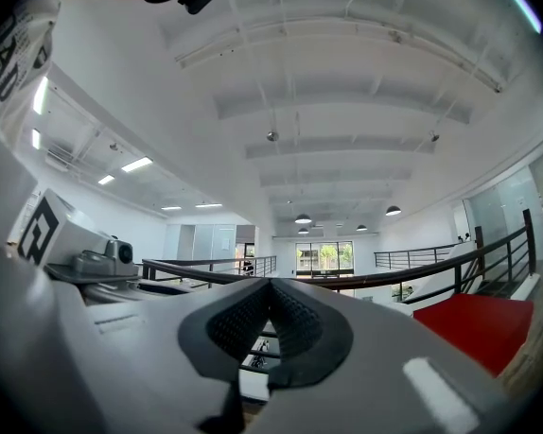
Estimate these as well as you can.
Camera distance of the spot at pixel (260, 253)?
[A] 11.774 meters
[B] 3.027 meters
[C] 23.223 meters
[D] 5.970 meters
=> D
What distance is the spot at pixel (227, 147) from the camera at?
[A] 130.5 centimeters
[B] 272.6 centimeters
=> B
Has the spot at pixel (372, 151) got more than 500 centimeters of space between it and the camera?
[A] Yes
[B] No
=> B
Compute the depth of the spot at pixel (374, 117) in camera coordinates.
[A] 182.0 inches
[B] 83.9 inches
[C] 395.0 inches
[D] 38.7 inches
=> B
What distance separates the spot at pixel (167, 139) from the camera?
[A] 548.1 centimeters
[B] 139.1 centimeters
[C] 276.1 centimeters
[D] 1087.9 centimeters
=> B
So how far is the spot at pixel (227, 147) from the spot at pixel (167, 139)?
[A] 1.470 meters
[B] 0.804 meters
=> A
